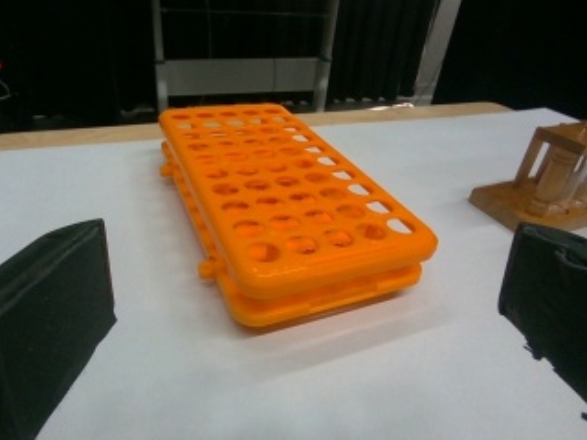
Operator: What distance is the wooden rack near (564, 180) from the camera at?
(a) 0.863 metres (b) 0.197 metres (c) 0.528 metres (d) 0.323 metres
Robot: (d)
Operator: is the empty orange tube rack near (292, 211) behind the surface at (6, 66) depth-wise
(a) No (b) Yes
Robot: (a)
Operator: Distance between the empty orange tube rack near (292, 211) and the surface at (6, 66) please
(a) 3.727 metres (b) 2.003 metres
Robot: (b)
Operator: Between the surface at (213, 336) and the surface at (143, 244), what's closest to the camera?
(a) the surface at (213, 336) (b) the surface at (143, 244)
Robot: (a)
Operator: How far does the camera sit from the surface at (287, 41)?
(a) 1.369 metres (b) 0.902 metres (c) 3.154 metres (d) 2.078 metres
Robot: (d)
